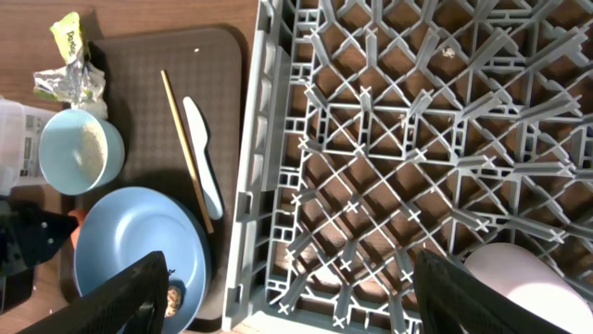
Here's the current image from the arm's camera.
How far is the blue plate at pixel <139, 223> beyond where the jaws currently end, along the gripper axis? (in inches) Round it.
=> Roughly 11 in.
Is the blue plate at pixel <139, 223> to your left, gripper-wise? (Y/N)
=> Y.
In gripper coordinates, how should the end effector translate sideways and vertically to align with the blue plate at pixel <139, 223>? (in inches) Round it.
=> Left by 9 in, down by 7 in.
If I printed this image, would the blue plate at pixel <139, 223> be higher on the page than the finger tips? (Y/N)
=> Y.
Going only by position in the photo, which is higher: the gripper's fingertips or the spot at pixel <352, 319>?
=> The gripper's fingertips.
